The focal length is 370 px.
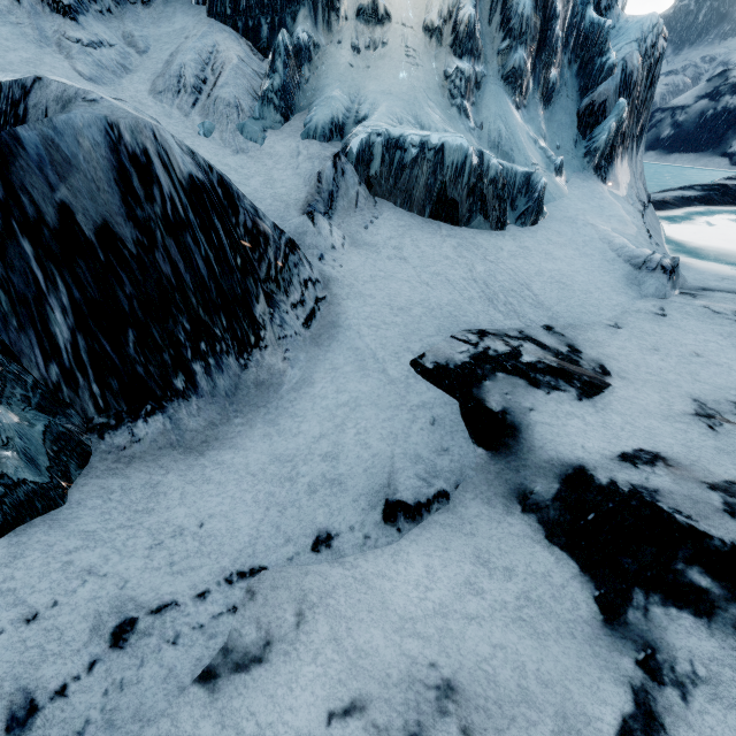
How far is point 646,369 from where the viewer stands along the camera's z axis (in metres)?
5.30

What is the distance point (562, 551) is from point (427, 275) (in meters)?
4.46

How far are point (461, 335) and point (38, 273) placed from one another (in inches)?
182

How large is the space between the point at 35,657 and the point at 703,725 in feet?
13.9

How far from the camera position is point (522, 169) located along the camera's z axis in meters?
8.05

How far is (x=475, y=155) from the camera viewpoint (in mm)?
6914

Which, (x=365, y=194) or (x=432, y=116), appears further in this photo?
(x=432, y=116)

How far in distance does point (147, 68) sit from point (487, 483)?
32.7 ft

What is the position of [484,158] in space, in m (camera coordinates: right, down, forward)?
(2.21, -3.97, 6.97)

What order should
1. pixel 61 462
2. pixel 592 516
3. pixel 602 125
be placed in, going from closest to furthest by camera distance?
pixel 61 462, pixel 592 516, pixel 602 125

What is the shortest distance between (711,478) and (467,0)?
1115 centimetres

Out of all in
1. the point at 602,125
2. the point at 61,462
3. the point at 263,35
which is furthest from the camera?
the point at 602,125

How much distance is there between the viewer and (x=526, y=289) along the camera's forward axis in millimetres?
6691

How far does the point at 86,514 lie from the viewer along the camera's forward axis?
302cm

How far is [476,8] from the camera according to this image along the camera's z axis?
8.90 metres

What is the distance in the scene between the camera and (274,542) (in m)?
3.28

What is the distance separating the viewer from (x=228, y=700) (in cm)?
246

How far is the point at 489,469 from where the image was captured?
387 cm

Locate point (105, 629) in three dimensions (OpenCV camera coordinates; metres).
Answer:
(-1.83, 1.83, 2.57)

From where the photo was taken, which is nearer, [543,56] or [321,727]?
[321,727]

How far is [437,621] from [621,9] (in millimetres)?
19510

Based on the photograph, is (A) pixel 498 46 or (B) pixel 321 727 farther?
(A) pixel 498 46

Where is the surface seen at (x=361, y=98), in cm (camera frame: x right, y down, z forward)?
(-14, -595, 812)
